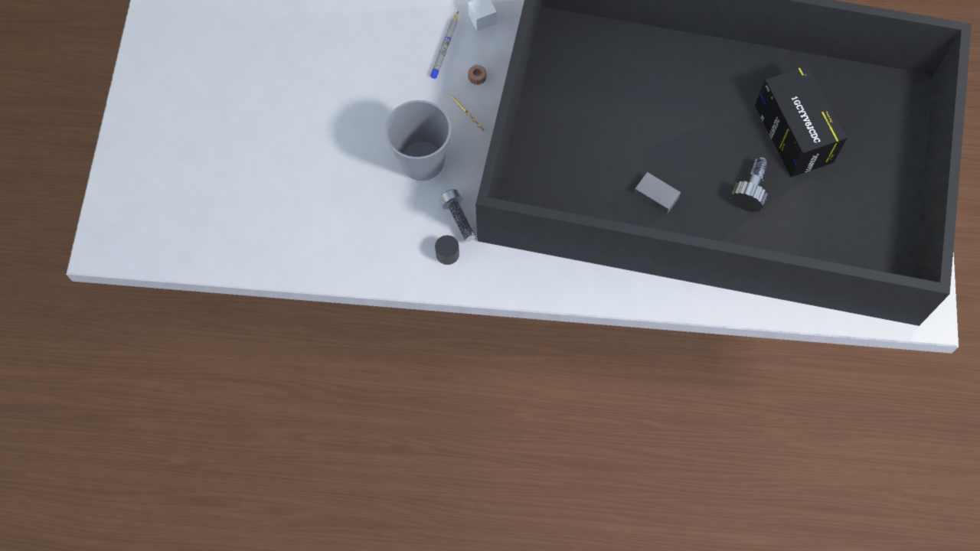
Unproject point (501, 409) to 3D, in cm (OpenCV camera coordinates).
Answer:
(2.2, 26.5, 243.1)

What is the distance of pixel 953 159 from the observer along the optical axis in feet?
5.188

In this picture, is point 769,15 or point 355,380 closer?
point 769,15

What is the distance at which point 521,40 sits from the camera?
65.11 inches

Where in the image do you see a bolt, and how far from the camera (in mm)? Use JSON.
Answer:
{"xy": [452, 204], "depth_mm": 1673}

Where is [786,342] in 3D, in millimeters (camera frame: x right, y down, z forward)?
(600, 135, 2476)

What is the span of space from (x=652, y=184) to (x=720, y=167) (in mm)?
105

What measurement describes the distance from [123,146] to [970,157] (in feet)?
5.863

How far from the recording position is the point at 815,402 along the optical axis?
242.9 centimetres

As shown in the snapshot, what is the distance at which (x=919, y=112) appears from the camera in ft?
5.707

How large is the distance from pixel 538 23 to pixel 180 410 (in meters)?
1.134

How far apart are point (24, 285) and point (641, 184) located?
145.9cm

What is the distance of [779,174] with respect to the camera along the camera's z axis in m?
1.706

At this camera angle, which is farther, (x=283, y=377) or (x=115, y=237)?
(x=283, y=377)

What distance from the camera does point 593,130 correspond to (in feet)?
5.690

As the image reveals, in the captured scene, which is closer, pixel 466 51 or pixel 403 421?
pixel 466 51

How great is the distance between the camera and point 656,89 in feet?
5.768

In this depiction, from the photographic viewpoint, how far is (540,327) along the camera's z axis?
2492mm
